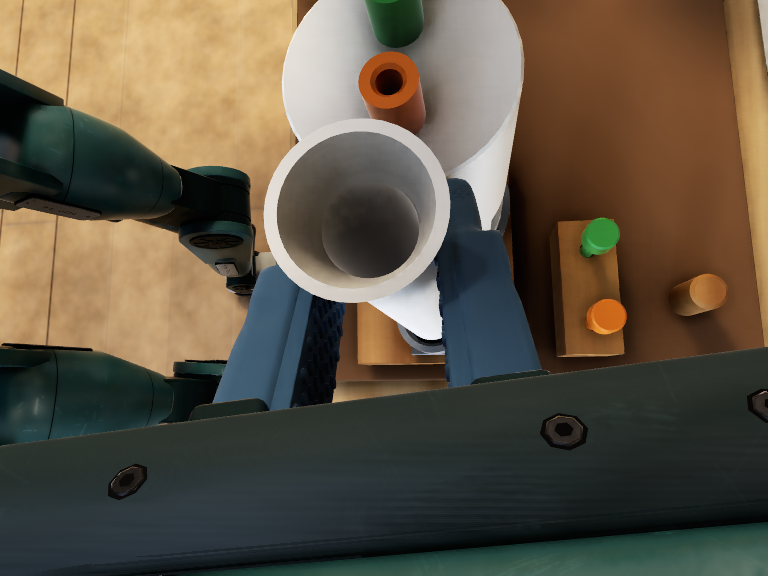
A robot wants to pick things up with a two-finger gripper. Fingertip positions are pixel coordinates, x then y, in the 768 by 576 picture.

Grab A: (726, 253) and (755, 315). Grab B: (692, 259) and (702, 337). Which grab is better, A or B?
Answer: B

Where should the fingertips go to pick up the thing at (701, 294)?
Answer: [[674, 264], [706, 332]]

